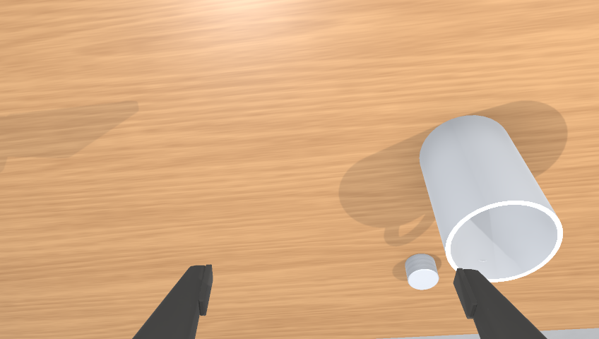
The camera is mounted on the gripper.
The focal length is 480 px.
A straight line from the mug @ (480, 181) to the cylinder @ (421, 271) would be 15.7 cm long.
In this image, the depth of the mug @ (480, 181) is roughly 29.7 cm.
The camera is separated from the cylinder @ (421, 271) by 42.9 cm.
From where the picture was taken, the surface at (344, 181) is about 39.9 cm away.
